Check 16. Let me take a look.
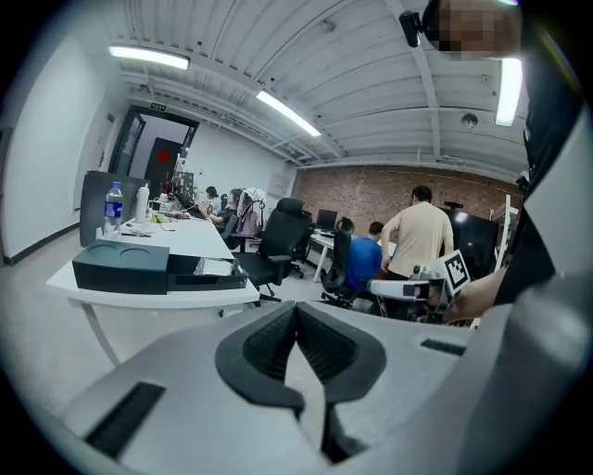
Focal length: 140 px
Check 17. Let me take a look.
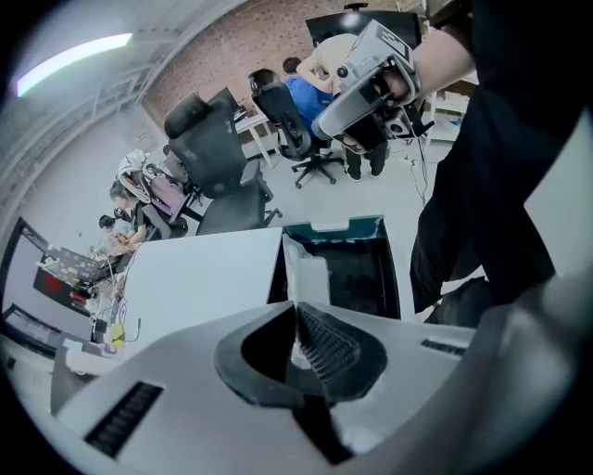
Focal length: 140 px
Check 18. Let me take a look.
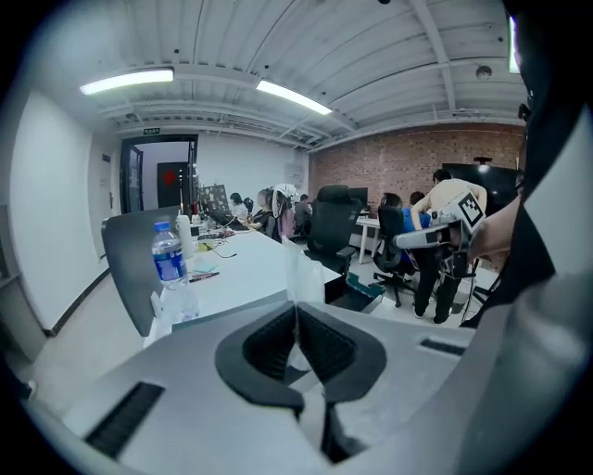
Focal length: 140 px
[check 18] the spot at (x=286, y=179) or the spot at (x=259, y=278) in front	spot at (x=259, y=278)
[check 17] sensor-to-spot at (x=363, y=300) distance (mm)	154
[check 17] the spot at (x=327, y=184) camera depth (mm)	1503
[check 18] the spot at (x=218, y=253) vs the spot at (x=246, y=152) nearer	spot at (x=218, y=253)
